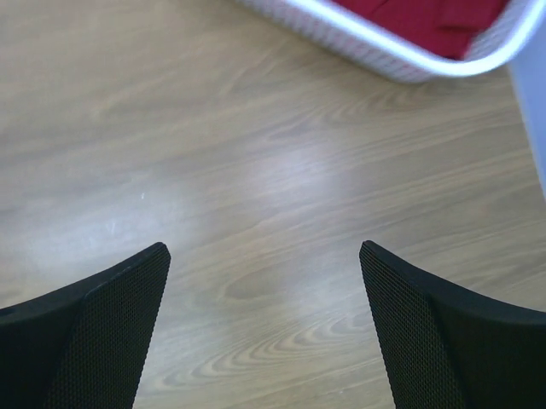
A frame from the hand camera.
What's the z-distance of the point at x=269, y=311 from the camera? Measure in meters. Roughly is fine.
0.35 m
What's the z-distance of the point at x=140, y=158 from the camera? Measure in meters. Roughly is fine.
0.34 m
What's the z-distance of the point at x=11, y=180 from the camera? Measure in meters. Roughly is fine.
0.33 m
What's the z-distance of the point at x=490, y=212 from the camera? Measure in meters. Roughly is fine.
0.37 m
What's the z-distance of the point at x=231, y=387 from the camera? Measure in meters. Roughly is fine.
0.34 m
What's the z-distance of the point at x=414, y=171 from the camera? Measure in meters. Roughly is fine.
0.36 m
